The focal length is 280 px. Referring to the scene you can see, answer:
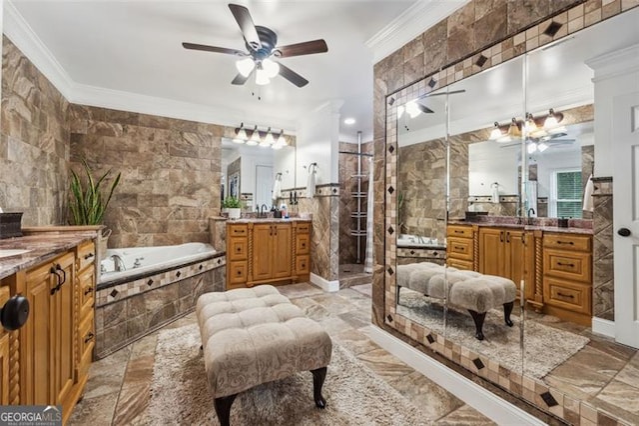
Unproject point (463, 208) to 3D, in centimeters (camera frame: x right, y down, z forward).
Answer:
(98, -3, 193)

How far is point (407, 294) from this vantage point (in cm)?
225

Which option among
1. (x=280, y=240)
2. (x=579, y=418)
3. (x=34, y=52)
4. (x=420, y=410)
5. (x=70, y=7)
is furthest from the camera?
(x=280, y=240)

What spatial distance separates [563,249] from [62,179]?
183 inches

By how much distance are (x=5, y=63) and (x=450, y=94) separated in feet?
10.8

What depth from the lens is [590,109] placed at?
143 centimetres

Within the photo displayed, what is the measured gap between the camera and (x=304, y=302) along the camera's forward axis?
3514 mm

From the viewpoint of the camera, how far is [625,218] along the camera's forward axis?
1.35m

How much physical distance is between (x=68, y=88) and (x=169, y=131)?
3.66 ft

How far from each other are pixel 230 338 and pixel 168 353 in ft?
3.72

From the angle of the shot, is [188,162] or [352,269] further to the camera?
[352,269]

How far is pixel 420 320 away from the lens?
212 centimetres

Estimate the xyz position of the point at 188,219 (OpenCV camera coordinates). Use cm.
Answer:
(-192, 10, 416)

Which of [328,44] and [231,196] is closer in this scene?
[328,44]

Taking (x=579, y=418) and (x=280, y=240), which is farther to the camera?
(x=280, y=240)

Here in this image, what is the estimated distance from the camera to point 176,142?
4.09 metres

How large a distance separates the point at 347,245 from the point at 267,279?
2.09 m

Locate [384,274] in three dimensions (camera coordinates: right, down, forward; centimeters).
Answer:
(56, 52, 243)

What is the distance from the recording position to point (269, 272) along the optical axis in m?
4.08

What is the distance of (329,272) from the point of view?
397cm

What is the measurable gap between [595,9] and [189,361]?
3139 mm

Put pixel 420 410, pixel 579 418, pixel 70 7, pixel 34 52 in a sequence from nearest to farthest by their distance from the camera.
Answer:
pixel 579 418, pixel 420 410, pixel 70 7, pixel 34 52

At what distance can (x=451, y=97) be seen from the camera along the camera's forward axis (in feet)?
6.40
